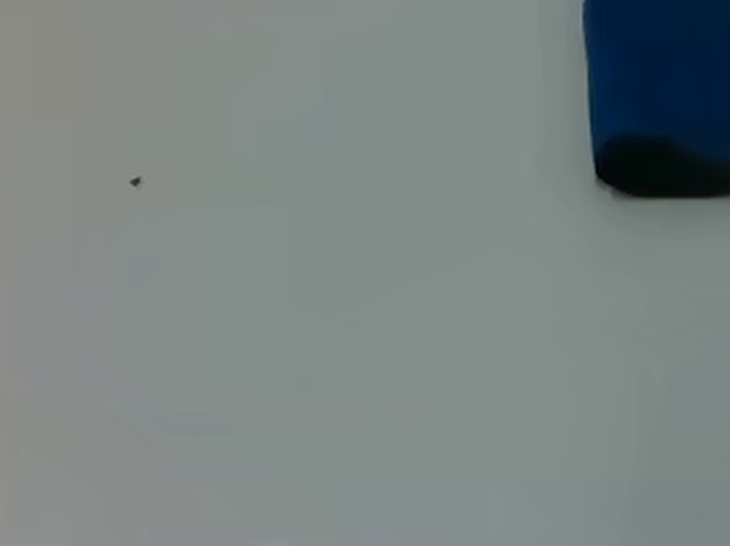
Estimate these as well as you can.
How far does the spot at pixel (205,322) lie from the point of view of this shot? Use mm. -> Somewhere near 563 millimeters.
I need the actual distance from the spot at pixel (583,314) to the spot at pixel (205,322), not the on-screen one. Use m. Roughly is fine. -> I get 0.13 meters.
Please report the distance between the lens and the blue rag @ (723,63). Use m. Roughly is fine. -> Roughly 0.59 meters.
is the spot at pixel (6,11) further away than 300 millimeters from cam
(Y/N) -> Y
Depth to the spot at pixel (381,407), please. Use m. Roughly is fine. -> The depth is 0.54 meters.
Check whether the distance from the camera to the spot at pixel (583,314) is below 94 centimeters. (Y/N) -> Y
